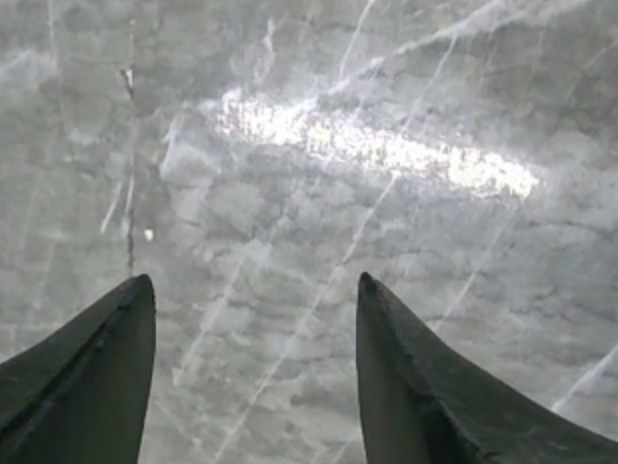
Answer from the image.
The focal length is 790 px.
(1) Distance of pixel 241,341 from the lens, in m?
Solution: 0.275m
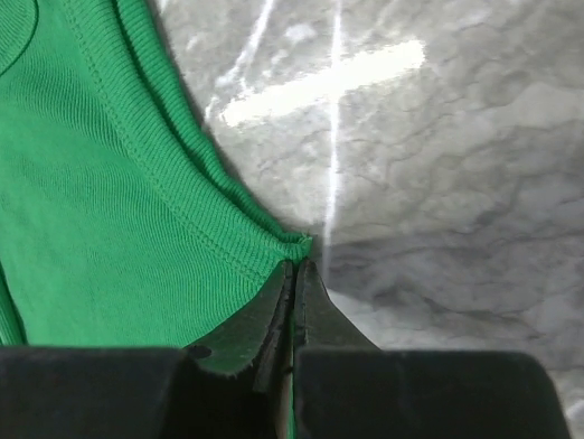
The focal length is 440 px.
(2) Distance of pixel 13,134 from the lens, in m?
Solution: 0.199m
